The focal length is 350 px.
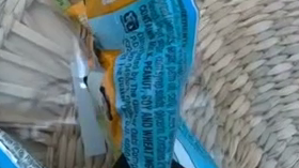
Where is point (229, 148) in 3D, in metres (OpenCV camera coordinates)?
(0.036, 0.030, 0.166)

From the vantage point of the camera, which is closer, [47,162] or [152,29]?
[152,29]

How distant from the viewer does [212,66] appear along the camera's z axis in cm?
17.2

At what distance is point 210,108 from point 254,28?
0.05m

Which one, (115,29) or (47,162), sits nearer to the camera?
(115,29)

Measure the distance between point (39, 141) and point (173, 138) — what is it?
87 mm

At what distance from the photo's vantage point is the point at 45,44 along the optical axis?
155 millimetres

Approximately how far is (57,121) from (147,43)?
0.281 feet

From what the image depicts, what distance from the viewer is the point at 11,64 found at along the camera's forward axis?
0.15 meters

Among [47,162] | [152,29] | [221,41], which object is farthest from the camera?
[221,41]

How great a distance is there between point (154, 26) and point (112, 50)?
0.050ft

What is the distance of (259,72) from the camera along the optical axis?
6.98 inches

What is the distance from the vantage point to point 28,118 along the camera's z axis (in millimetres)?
147

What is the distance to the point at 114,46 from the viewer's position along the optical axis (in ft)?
0.28

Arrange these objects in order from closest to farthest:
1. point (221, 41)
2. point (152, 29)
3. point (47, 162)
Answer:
point (152, 29), point (47, 162), point (221, 41)

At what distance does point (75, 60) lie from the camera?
156 millimetres

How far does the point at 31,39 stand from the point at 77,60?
0.076 ft

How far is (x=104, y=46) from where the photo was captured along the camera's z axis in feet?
0.29

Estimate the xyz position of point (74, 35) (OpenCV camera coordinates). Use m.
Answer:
(-0.035, -0.022, 0.159)

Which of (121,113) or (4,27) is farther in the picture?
(4,27)

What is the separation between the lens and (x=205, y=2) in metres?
0.18

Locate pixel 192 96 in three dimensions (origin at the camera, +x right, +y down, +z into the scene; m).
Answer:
(0.020, 0.006, 0.166)

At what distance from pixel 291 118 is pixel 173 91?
0.393 ft
